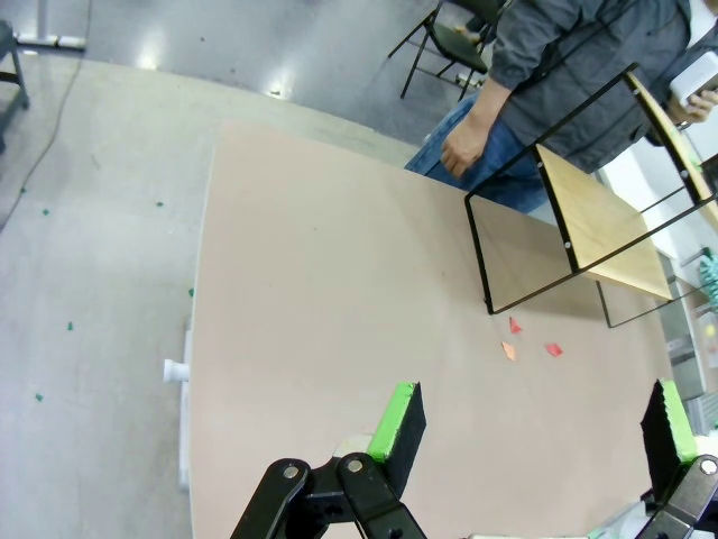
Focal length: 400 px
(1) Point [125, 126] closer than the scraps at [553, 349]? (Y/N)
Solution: N.
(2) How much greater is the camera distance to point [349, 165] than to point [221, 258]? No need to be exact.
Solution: About 18 centimetres.
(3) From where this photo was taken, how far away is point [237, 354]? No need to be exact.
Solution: About 43 centimetres.
